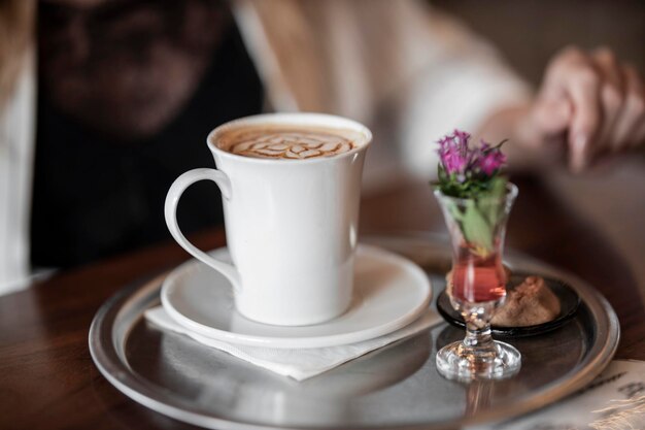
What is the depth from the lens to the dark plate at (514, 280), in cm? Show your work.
Edge pixels: (435, 304), (580, 304)
Real size across the line of sight ≈ 10.9 cm
Size in pixels = 580 − 435 = 145 px
Focal length ≈ 770 px
Depth = focal length × real size / size in pixels = 770 × 10.9 / 145 = 57.9 cm
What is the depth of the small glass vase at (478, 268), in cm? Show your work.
Edge pixels: (484, 194), (488, 379)
Real size across the line of sight ≈ 11.9 cm
Size in pixels = √((488 − 484)² + (379 − 194)²) = 185 px
Depth = focal length × real size / size in pixels = 770 × 11.9 / 185 = 49.5 cm
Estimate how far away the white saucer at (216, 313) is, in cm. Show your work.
Edge pixels: (165, 310), (432, 286)
Real size across the line of sight ≈ 20.6 cm
Size in pixels = √((432 − 165)² + (310 − 286)²) = 268 px
Depth = focal length × real size / size in pixels = 770 × 20.6 / 268 = 59.2 cm
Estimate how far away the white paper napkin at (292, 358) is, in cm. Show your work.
Edge pixels: (146, 319), (442, 321)
Real size across the line of sight ≈ 20.4 cm
Size in pixels = √((442 − 146)² + (321 − 319)²) = 296 px
Depth = focal length × real size / size in pixels = 770 × 20.4 / 296 = 53.1 cm
